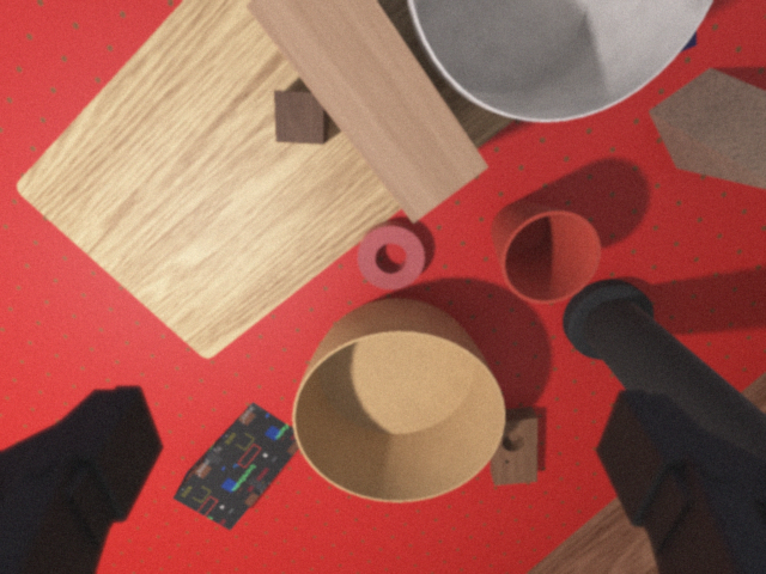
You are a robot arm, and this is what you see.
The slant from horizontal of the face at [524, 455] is 1°.
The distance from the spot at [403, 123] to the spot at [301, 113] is 13.6 cm.
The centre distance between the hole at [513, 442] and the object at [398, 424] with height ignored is 16.5 cm.
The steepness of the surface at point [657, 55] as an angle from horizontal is 88°.
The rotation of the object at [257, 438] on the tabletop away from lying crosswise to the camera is 48°.
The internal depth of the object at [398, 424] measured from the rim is 9.1 cm.
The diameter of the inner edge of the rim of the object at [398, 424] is 20.1 cm.
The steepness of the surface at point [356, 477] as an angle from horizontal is 87°.
